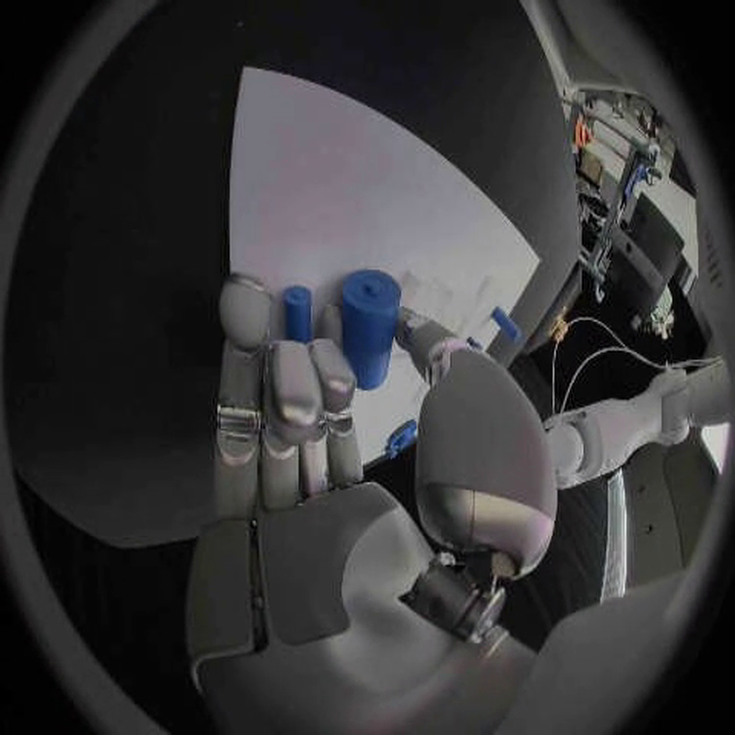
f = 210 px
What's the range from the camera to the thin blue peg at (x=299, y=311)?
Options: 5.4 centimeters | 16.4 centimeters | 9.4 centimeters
9.4 centimeters
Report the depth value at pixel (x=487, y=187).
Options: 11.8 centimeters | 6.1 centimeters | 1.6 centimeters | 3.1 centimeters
11.8 centimeters
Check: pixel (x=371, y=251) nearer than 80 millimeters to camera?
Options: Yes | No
No
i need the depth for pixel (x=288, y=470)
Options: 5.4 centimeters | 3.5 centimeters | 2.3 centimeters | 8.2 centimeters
8.2 centimeters
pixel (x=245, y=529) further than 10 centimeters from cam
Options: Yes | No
No
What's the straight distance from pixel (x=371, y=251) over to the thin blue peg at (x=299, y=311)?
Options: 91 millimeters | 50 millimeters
50 millimeters
